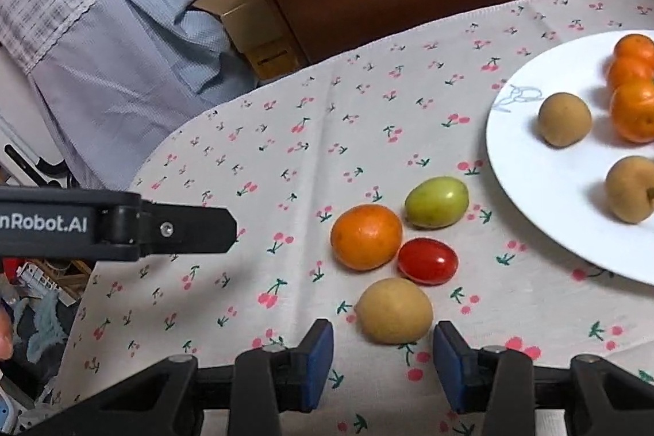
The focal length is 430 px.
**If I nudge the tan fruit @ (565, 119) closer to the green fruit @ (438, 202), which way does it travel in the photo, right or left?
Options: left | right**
left

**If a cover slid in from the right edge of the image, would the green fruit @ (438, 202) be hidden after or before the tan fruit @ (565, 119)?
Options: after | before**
after

